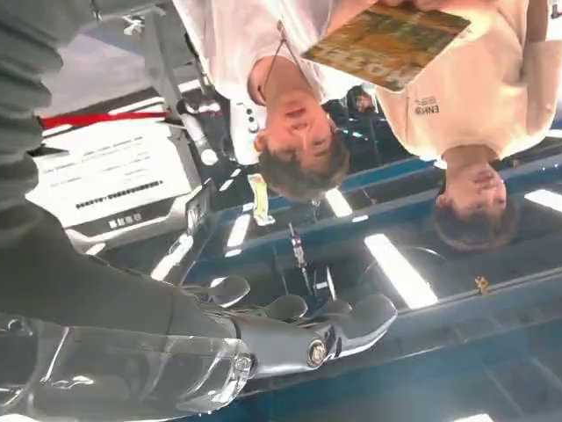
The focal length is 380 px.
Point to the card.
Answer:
(385, 45)

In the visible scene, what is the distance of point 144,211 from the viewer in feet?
22.317

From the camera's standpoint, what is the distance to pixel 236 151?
2.089 m

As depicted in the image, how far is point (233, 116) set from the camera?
199.9 cm

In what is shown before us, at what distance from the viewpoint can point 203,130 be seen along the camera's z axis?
2.076 m

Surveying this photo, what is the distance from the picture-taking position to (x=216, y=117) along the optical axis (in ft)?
7.216
